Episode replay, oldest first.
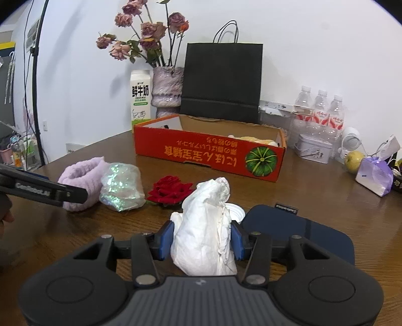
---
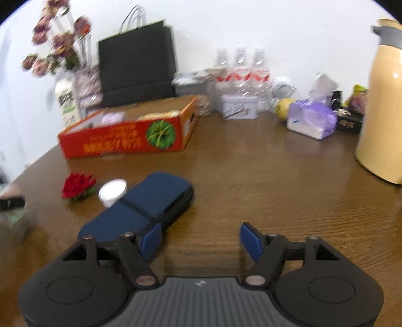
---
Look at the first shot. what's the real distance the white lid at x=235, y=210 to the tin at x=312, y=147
15.9 in.
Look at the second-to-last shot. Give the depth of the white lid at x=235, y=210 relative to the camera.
8.9 in.
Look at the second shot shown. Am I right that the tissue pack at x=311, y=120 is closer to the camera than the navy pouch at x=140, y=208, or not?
No.
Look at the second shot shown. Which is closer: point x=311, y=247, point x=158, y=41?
Point x=311, y=247.
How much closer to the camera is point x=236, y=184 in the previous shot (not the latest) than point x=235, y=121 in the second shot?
6.5 in.
